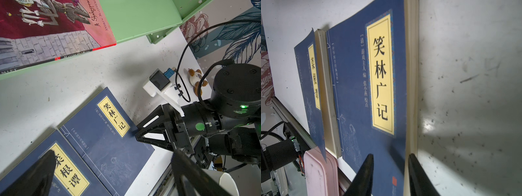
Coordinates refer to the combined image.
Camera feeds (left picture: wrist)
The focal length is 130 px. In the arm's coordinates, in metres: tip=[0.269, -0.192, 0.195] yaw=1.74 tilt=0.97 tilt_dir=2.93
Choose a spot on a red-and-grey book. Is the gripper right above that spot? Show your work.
Red-and-grey book: pixel (13, 13)
Spot straight below the gripper: (68, 147)
Error right in the picture ≈ -0.099 m
Error up in the picture ≈ 0.129 m
Picture right, in the arm's axes = (cos(yaw), sin(yaw)) = (cos(1.74), sin(1.74)) = (-0.168, 0.986)
Picture up, in the arm's axes = (-sin(yaw), cos(yaw)) = (-0.986, -0.168)
Move = error right × picture right + error up × picture up = -0.099 × (-0.168, 0.986) + 0.129 × (-0.986, -0.168) = (-0.111, -0.119) m
New position = tip + move = (0.269, -0.192) + (-0.111, -0.119) = (0.158, -0.311) m
Length of the move = √((-0.111)² + (-0.119)²) = 0.163 m
Lined up (within 0.02 m)? 0.163 ≥ 0.02, so no
